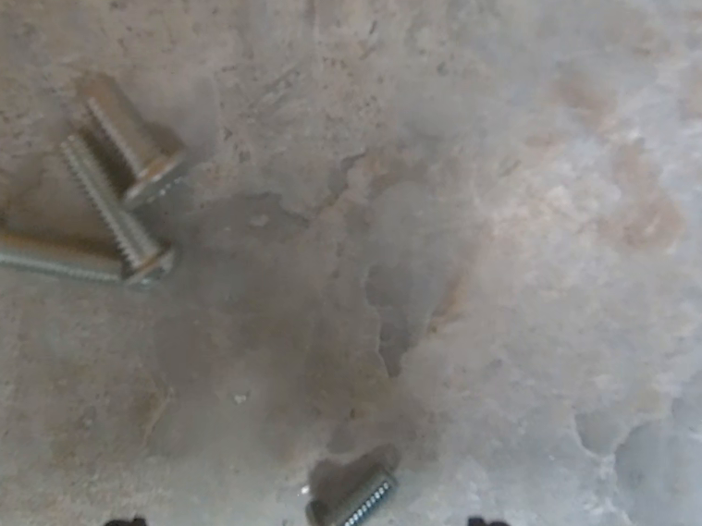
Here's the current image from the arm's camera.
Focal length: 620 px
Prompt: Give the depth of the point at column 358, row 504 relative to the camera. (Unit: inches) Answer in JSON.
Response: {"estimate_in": 4.5}

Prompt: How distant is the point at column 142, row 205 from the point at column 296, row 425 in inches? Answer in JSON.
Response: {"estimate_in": 1.7}

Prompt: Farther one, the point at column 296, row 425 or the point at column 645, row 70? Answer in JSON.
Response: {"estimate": "point at column 296, row 425"}

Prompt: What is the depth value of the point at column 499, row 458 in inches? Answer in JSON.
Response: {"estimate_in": 4.4}

